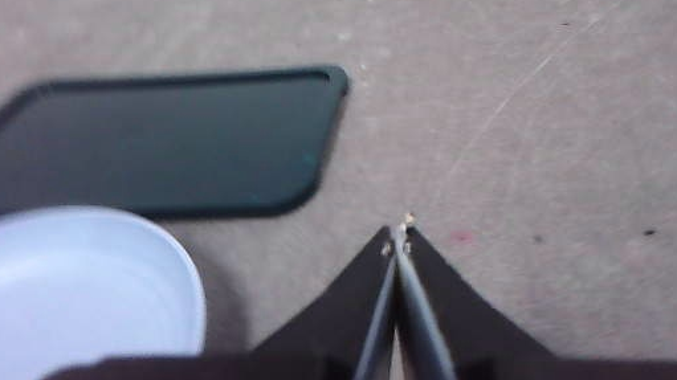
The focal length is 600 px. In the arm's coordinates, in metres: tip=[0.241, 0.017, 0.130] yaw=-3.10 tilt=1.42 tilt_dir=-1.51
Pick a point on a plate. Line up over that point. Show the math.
Plate: pixel (70, 302)
Going straight down, the gripper lands: below the image
Error right in the image ≈ -0.173 m
Error up in the image ≈ 0.122 m
Image right, in the arm's axes = (cos(yaw), sin(yaw)) = (cos(-3.10), sin(-3.10)) = (-0.999, -0.042)
Image up, in the arm's axes = (-sin(yaw), cos(yaw)) = (0.042, -0.999)
Move = error right · image right + error up · image up = -0.173 · (-0.999, -0.042) + 0.122 · (0.042, -0.999) = (0.178, -0.115) m
Target = tip + move = (0.241, 0.017) + (0.178, -0.115) = (0.419, -0.098) m
Length of the move = √(0.178² + (-0.115)²) = 0.212 m
Lined up before moving (within 0.02 m)? 0.212 ≥ 0.02, so no
